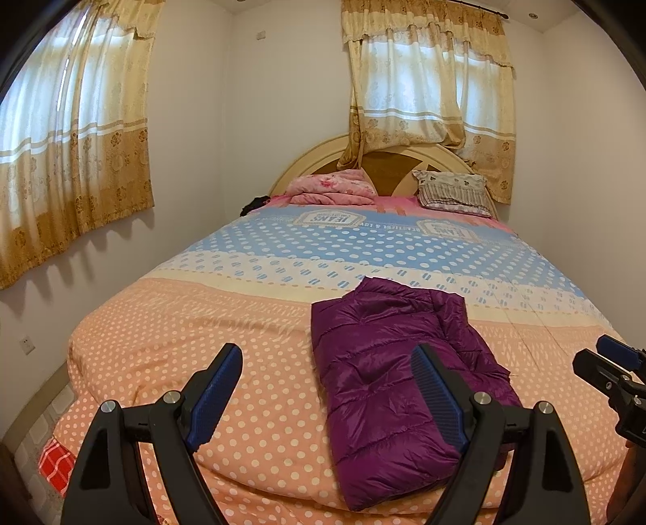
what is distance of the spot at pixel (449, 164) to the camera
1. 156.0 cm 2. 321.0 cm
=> 1
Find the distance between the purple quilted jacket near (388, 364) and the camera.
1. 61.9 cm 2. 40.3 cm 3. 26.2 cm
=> 3
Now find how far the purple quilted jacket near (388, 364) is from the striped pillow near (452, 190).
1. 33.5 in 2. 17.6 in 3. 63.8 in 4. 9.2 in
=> 3
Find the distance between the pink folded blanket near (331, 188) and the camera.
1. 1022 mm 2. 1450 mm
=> 2
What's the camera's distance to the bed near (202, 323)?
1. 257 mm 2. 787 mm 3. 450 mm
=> 3
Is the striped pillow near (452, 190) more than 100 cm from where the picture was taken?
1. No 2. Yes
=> 2
